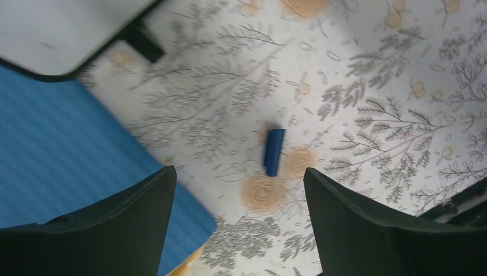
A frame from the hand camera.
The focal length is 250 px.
Sideways, where's the blue marker cap at (274,151) compared to the fingertips?
(a) left by 2.7 cm
(b) right by 2.7 cm
Answer: (b) right by 2.7 cm
What's the range from the camera to the blue marker cap at (274,151)?
(a) 12.7 cm
(b) 20.9 cm
(c) 34.3 cm
Answer: (b) 20.9 cm
